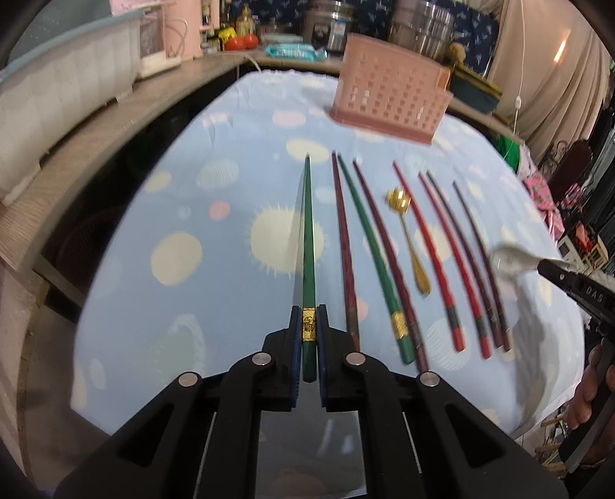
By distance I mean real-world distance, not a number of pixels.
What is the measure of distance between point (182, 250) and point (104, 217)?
1.508 feet

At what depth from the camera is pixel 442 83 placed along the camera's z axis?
299 millimetres

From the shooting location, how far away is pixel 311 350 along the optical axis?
0.106m

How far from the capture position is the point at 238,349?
14.2 cm

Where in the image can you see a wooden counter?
(97, 126)

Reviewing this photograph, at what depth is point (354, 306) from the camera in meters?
0.170

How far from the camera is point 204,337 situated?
143 mm

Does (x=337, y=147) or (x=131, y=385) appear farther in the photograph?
(x=337, y=147)

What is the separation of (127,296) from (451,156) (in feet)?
1.612

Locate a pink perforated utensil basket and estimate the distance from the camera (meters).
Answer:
(390, 101), 0.299 meters

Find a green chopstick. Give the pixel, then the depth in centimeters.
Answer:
(308, 230), 18.7 centimeters

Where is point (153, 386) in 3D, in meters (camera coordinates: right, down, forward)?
(-0.103, 0.091, 0.116)

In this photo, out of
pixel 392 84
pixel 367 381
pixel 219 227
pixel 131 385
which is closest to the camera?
pixel 367 381

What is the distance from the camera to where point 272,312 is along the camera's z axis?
161mm

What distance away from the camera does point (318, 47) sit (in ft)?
2.371

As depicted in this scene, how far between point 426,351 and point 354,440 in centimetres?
8.6

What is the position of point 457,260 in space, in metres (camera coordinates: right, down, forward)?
(0.152, 0.011, 0.210)

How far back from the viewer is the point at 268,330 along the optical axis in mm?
153

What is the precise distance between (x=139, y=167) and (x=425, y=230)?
27.26 inches

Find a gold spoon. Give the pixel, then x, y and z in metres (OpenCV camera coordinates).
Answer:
(409, 239), at (0.099, -0.010, 0.219)

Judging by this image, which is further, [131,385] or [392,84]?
[392,84]
